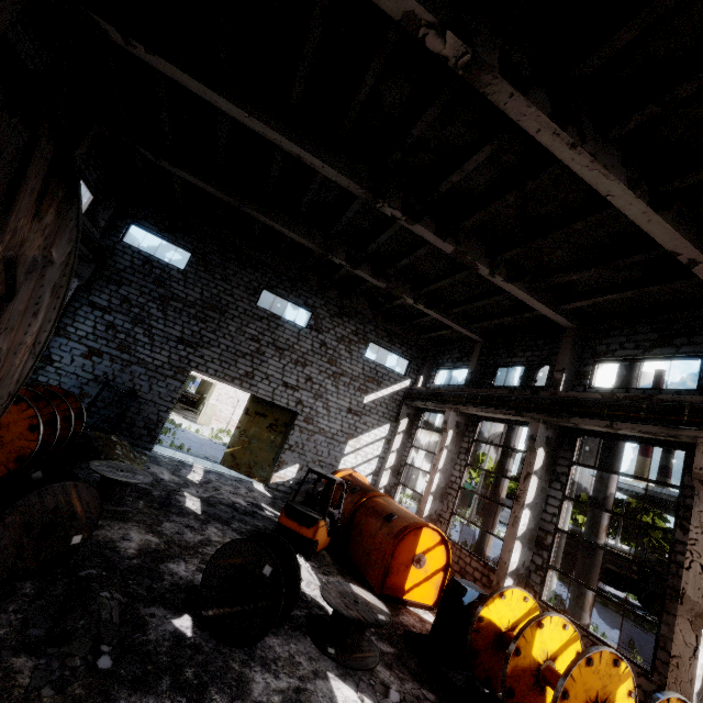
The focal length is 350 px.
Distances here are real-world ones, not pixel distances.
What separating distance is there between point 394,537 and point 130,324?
13.9 metres

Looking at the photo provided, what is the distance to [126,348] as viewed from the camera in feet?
50.5

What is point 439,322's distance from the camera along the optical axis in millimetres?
18219

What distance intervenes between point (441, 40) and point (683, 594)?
11330 millimetres

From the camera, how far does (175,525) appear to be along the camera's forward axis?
9289 mm

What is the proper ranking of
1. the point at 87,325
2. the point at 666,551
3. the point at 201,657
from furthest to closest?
the point at 666,551 → the point at 87,325 → the point at 201,657

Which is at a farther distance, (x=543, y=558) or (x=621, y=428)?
(x=543, y=558)

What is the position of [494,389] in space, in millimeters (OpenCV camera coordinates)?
(5687, 1503, 13945)

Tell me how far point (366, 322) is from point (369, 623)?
1475 cm

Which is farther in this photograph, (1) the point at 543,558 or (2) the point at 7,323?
(1) the point at 543,558

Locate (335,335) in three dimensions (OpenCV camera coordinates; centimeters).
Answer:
(-86, -86, 1898)

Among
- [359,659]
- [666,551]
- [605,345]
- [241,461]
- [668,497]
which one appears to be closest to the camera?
[359,659]

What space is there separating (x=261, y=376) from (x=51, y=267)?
54.2ft

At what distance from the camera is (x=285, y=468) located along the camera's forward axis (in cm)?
1748

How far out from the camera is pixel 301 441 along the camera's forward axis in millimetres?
17891

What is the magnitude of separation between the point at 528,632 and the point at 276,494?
12458mm

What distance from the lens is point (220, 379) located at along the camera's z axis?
16.7 metres

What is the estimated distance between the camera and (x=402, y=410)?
64.5 feet

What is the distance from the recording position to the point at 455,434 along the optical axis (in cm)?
1571

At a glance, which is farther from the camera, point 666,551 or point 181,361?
point 666,551

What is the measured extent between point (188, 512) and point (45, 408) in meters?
4.70

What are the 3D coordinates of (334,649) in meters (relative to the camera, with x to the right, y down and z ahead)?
(-0.32, 5.64, 6.64)

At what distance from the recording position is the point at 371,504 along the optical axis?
1234cm
